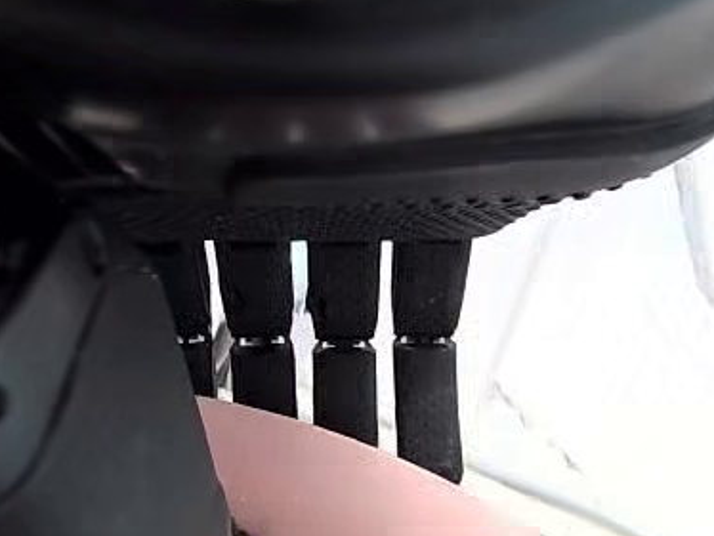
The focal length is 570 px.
(1) What's the camera's distance to the spot at 352,184, in mm? Leave out the unit.
Solution: 65
(2) What's the camera's distance to the spot at 638,119, in mm? Leave out the unit.
Solution: 64
(3) What's the camera's distance to the spot at 317,433, in mm? Leave out the unit.
Solution: 100
(4) What's the camera's distance to the spot at 71,176, in mm? Leave out the unit.
Solution: 59
(5) What's the camera's distance to the spot at 86,191, in mm? Leave out the unit.
Solution: 60
(6) What's the camera's distance to the spot at 382,134, in mm? Leave out the unit.
Solution: 61
(7) The spot at 346,90: less than 100 millimeters from camera?
Solution: Yes
